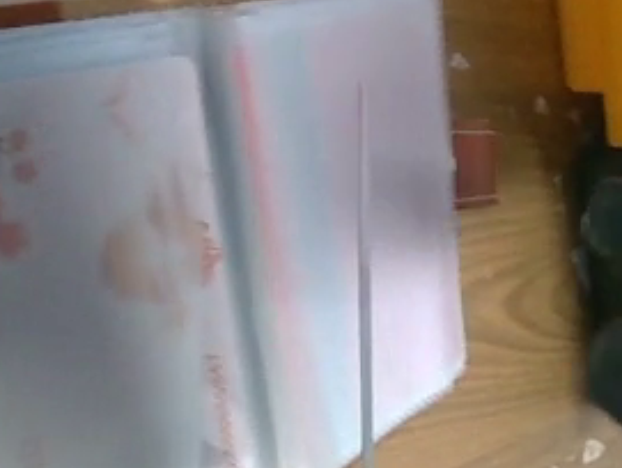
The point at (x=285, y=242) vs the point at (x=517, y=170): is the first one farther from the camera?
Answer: No
